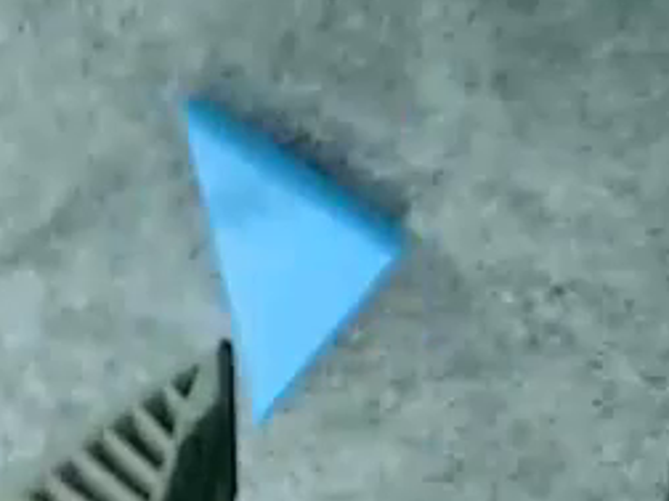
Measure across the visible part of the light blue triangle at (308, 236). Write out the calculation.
Physical size ≈ 2.5 cm
Opposite edges: (216, 260), (397, 215)
Size in the image = √((397 − 216)² + (260 − 215)²) = 187 px
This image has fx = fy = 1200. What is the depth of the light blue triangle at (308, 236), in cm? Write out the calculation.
Distance = focal length × physical size ÷ size in the image = 1200 × 2.5 ÷ 187 = 16.0 cm
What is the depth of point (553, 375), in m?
0.170
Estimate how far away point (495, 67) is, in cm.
15.3
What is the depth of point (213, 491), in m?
0.111
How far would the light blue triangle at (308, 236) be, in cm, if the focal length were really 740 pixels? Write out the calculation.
Distance = focal length × physical size ÷ size in the image = 740 × 2.5 ÷ 187 = 9.9 cm
